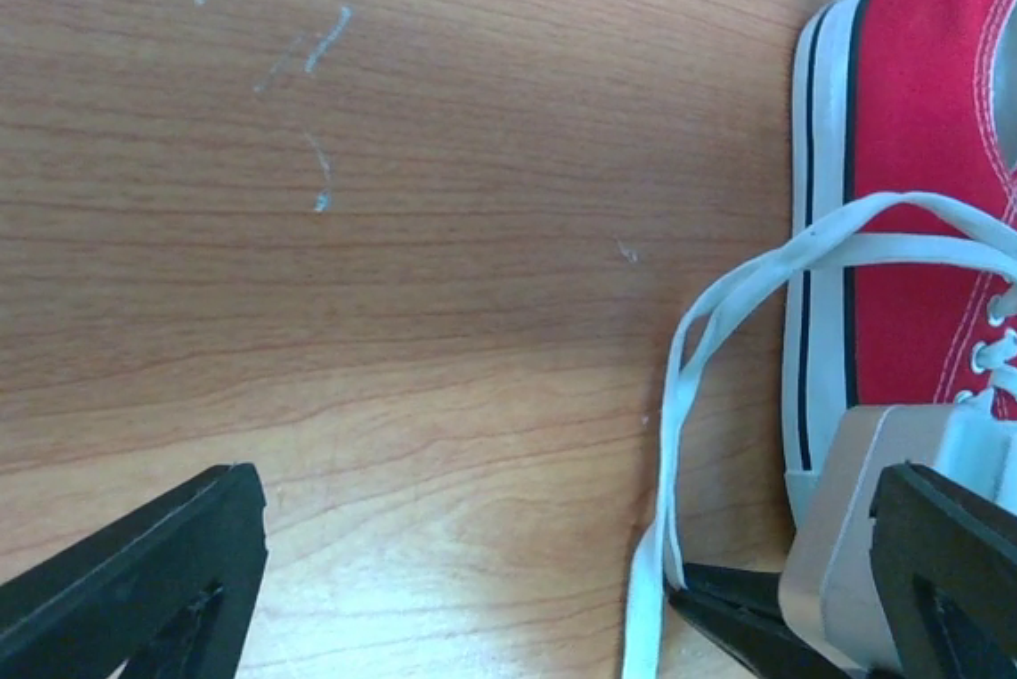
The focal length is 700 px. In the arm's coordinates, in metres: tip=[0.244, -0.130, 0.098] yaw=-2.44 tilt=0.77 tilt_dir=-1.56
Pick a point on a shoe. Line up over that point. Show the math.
Shoe: pixel (932, 118)
Where the gripper would land: (381, 439)
Offset right in the picture ≈ 0.156 m
Offset up in the picture ≈ 0.093 m
Picture right, in the arm's axes = (cos(yaw), sin(yaw)) = (cos(-2.44), sin(-2.44)) = (-0.764, -0.645)
Picture up, in the arm's axes = (-sin(yaw), cos(yaw)) = (0.645, -0.764)
Move = offset right × picture right + offset up × picture up = 0.156 × (-0.764, -0.645) + 0.093 × (0.645, -0.764) = (-0.059, -0.172) m
Target = tip + move = (0.244, -0.130) + (-0.059, -0.172) = (0.185, -0.302) m
Distance to move = √((-0.059)² + (-0.172)²) = 0.182 m
Already lined up (within 0.02 m)? 0.182 ≥ 0.02, so no
